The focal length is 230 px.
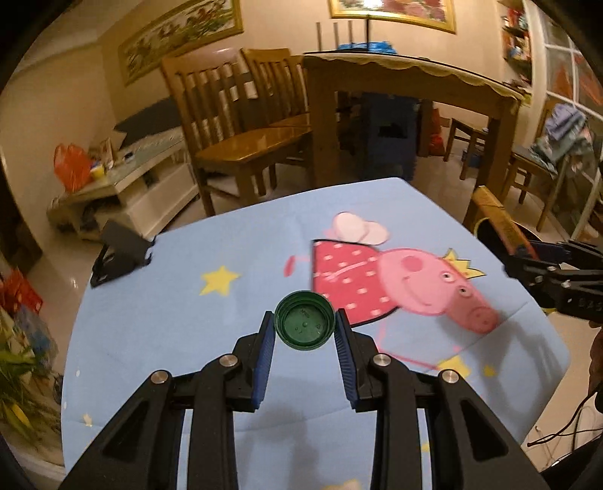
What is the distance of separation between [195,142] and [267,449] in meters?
1.069

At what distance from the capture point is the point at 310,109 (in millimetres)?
682

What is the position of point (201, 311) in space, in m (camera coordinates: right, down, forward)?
(-0.112, 0.056, 0.232)

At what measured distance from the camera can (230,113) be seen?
0.935 m

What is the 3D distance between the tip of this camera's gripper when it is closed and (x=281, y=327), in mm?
20

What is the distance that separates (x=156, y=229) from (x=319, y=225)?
1188 millimetres

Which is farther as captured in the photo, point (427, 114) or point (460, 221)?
point (427, 114)

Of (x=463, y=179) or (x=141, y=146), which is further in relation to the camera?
(x=141, y=146)

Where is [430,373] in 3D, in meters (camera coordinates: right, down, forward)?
(0.108, 0.096, 0.156)

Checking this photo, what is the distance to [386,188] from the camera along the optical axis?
0.383 m

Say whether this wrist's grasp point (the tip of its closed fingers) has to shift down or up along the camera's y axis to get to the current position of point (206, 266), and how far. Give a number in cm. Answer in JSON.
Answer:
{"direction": "up", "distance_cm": 2.6}

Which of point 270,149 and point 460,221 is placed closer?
point 270,149

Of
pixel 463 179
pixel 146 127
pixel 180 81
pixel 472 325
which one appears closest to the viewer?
pixel 472 325

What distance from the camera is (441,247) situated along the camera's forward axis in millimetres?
269

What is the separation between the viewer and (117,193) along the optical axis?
82.8 cm

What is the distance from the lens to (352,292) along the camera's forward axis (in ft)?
0.756

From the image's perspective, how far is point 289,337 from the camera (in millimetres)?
112

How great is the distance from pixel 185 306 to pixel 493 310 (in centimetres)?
35.2

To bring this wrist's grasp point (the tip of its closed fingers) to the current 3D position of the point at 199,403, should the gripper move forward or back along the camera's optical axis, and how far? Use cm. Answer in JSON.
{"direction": "back", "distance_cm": 7.7}

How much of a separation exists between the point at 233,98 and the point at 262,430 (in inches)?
49.34

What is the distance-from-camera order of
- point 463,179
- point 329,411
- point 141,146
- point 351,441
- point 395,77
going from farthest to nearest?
point 141,146, point 463,179, point 395,77, point 329,411, point 351,441

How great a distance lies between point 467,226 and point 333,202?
2.958 ft

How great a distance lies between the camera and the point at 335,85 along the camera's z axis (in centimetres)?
60.6

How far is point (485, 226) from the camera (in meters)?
0.352

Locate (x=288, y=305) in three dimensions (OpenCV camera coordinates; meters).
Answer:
(-0.007, 0.023, 0.116)

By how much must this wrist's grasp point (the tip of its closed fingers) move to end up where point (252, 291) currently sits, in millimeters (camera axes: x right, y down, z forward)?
(-55, 0, 116)

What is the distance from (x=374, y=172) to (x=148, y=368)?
1.533m
